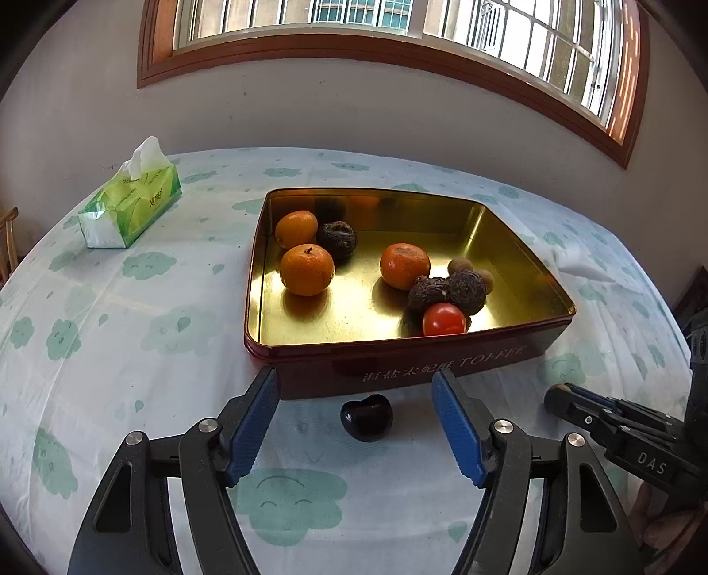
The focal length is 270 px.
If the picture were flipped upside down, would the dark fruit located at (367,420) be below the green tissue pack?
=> no
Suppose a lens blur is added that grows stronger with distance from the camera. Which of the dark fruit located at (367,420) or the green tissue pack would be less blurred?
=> the dark fruit
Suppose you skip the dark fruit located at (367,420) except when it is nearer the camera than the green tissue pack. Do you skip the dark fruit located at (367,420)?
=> no
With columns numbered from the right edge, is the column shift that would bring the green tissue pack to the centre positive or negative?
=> negative
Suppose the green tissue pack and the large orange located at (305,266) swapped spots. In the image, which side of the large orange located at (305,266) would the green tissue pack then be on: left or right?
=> right
